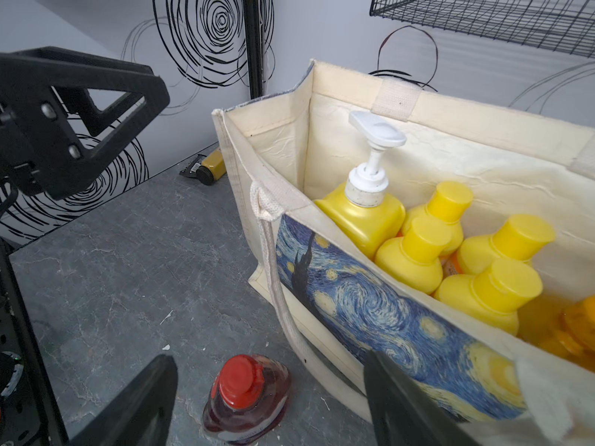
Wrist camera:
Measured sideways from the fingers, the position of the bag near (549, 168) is 0.21m to the right.
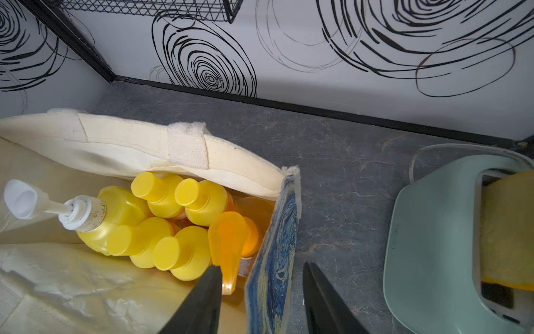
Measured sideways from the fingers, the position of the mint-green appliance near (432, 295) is 0.19m to the right.
